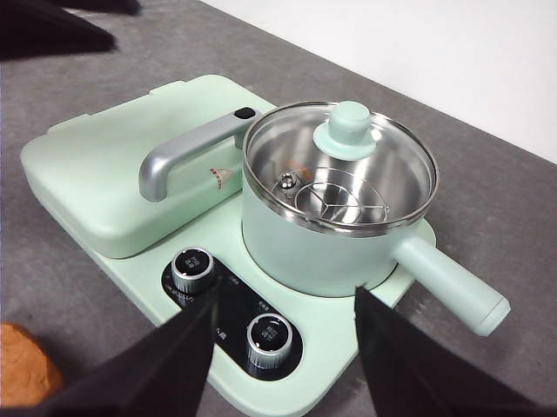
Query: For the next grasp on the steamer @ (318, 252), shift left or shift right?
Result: Right
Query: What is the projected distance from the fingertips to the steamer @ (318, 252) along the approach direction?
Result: Roughly 5.9 inches
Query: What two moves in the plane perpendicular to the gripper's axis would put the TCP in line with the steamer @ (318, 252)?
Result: Right 0.9 inches, down 2.4 inches
